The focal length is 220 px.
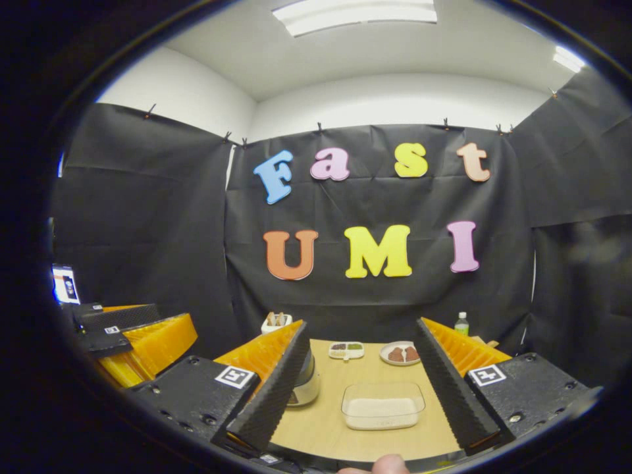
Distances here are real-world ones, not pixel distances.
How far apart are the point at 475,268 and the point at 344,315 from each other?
2.564ft

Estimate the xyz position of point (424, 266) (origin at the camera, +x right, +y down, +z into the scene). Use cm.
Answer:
(56.7, 18.1, 99.7)

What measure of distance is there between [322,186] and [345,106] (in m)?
1.149

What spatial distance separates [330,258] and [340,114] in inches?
58.69

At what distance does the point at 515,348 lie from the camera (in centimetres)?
65.6

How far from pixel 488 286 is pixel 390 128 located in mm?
1250

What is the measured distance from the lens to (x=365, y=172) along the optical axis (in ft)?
3.774

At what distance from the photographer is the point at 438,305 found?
93.3 cm

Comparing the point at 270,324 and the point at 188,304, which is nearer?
the point at 270,324

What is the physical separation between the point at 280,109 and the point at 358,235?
6.156ft

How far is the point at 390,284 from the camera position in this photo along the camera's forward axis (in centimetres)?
104.3

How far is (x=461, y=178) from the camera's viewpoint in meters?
0.983

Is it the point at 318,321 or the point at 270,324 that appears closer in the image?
the point at 270,324

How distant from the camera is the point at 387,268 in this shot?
1.065 m

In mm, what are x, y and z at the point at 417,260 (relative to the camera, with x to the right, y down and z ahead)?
(532, 141, 1018)

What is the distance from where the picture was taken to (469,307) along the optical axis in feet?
2.828

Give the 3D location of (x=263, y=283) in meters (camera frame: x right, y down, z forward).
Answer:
(-0.318, 0.302, 1.192)

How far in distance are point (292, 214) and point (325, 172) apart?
33.6 centimetres

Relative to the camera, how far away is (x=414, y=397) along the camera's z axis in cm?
43.0

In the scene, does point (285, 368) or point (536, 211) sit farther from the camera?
point (536, 211)

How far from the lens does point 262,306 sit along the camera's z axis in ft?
3.850
